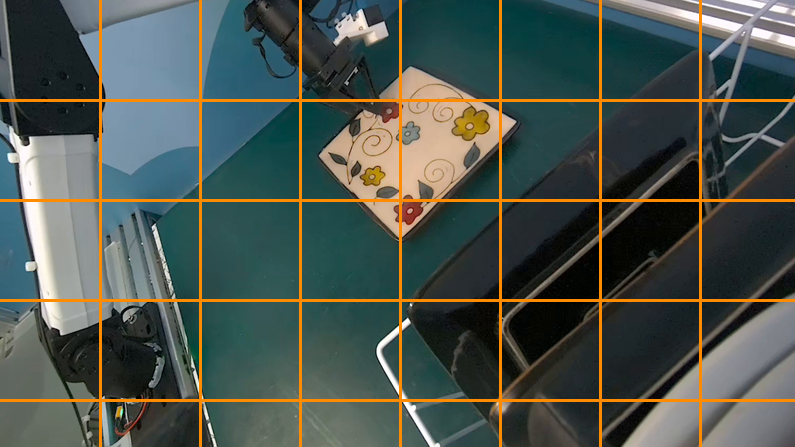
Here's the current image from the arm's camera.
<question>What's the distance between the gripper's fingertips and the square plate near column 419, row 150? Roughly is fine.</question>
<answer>0.43 metres</answer>
